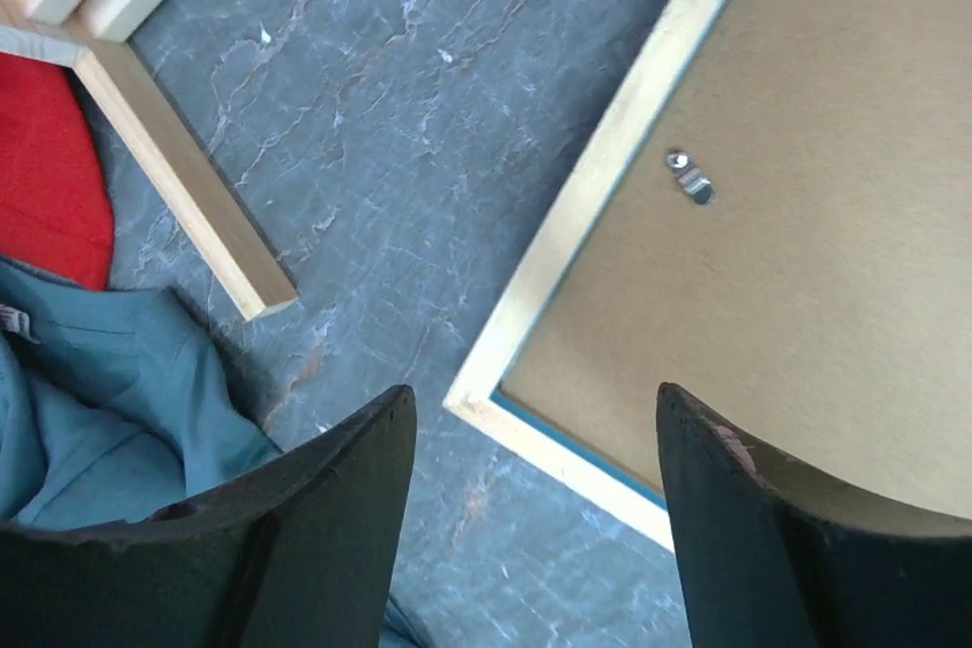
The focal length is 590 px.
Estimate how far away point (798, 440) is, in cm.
23.1
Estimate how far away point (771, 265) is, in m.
0.218
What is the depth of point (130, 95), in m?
0.235
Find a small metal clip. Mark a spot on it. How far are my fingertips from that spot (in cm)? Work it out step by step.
Where the fingertips would meet: at (533, 399), depth ≈ 14.9 cm
Small metal clip: at (689, 174), depth ≈ 21.6 cm
Forward = object depth - fingertip depth = 21.6 - 14.9 = 6.7 cm
Right of the fingertips ≈ 5.7 cm
Down from the fingertips ≈ -7.4 cm
Straight-line distance = √(forward² + right² + down²) = √(6.7² + 5.7² + (-7.4)²) = 11.5 cm
